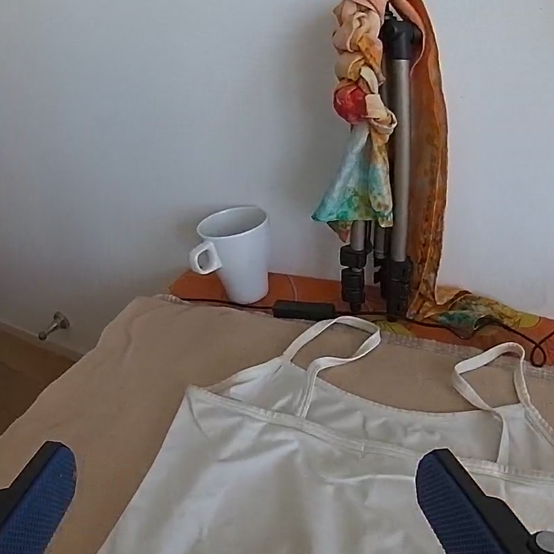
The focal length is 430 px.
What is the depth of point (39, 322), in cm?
104.4
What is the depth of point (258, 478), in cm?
30.0
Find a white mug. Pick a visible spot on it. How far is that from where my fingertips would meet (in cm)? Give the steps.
Where the fingertips would meet: at (245, 447), depth ≈ 12.9 cm
White mug: at (232, 248), depth ≈ 45.2 cm
Ahead = object depth − fingertip depth = 45.2 − 12.9 = 32.3 cm
Right of the fingertips ≈ -1.1 cm
Down from the fingertips ≈ -12.5 cm
Straight-line distance = √(ahead² + right² + down²) = √(32.3² + (-1.1)² + (-12.5)²) = 34.7 cm
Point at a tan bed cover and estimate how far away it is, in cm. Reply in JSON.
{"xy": [99, 403], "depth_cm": 40.4}
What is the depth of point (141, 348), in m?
0.46
